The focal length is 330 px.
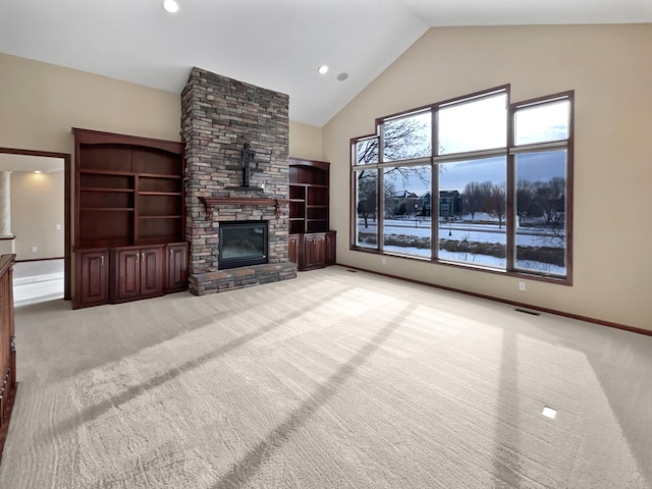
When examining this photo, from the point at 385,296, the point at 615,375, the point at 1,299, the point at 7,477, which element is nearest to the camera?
the point at 7,477

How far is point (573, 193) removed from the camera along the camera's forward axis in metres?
4.23

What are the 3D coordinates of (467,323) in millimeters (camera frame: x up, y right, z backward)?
(-981, 1754, -4070)

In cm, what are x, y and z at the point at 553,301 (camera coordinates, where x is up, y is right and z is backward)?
(-77, 312, -449)

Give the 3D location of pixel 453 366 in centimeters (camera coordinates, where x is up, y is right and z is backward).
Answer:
(-111, 116, -298)

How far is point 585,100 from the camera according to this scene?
407 centimetres

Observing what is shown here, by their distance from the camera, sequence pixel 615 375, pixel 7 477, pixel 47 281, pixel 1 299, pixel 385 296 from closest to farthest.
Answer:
pixel 7 477, pixel 1 299, pixel 615 375, pixel 385 296, pixel 47 281

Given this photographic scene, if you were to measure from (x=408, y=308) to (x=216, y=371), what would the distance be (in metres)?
2.80

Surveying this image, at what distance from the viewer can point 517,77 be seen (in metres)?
4.68

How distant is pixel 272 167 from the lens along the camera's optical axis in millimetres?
6559

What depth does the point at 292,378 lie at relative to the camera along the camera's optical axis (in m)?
2.75

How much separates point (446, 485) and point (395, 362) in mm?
1379

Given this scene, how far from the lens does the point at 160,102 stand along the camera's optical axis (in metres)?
5.70

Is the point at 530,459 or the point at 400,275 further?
the point at 400,275

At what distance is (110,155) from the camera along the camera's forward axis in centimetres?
526

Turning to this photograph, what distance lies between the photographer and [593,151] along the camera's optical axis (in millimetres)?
4043

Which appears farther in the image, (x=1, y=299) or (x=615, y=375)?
(x=615, y=375)

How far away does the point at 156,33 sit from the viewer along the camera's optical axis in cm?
462

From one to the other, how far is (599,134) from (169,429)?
211 inches

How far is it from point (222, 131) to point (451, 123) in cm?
400

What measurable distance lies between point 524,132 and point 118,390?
18.6 feet

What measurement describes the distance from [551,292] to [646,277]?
3.24 feet

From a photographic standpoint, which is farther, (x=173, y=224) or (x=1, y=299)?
(x=173, y=224)
